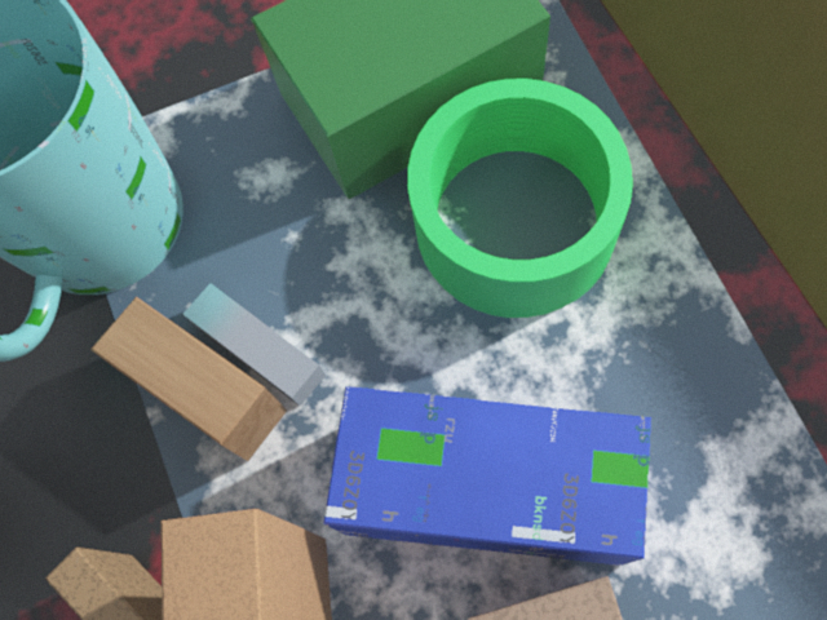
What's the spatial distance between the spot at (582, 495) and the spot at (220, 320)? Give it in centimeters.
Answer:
17
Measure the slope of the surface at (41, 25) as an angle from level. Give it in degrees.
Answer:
89
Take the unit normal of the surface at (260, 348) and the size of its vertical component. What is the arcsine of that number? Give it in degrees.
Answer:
90
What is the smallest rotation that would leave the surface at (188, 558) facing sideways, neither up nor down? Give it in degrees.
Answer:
90
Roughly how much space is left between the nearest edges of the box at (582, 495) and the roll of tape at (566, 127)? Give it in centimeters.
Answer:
5
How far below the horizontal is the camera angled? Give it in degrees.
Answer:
71
